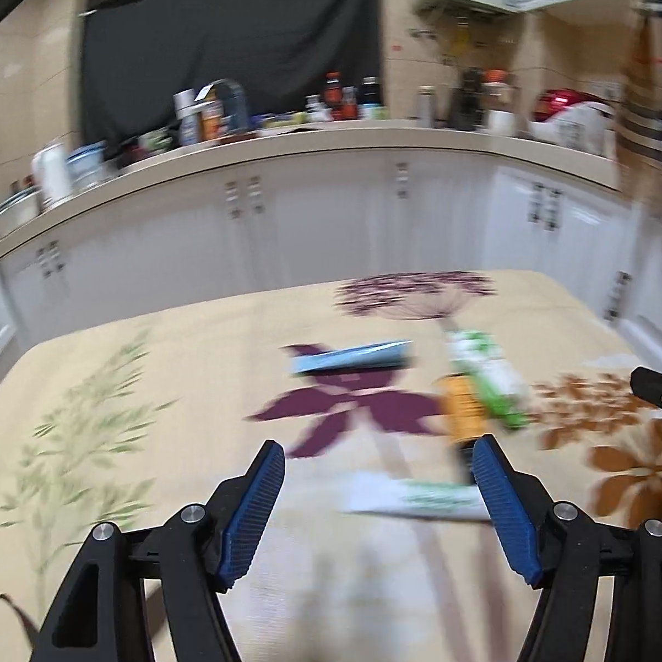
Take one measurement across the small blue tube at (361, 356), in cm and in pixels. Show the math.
Real size ≈ 9.2 cm
Edge pixels: (292, 362), (409, 353)
Size in pixels = √((409 − 292)² + (362 − 353)²) = 117 px
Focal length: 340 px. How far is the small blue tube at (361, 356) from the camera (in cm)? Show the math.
Distance = focal length × real size ÷ size in pixels = 340 × 9.2 ÷ 117 = 26.7 cm
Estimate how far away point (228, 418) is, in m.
0.216
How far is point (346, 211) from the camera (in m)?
0.961
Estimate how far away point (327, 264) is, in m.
1.057
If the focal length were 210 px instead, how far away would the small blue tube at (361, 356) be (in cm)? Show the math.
Distance = focal length × real size ÷ size in pixels = 210 × 9.2 ÷ 117 = 16.5 cm
